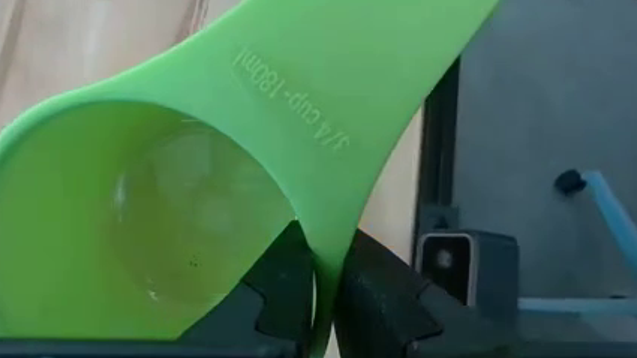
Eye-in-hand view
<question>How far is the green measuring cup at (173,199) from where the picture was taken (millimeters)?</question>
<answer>127 mm</answer>
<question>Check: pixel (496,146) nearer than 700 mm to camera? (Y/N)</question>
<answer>N</answer>
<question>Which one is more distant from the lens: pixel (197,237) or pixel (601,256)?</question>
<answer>pixel (601,256)</answer>
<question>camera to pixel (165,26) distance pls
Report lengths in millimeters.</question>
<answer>249 mm</answer>
